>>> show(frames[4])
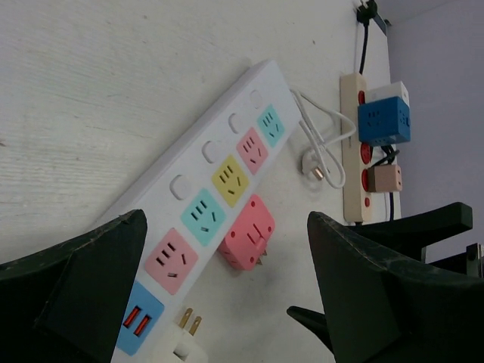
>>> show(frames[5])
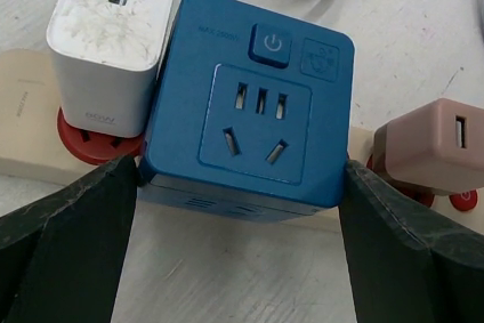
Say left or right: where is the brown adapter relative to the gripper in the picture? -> right
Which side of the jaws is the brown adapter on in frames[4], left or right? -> right
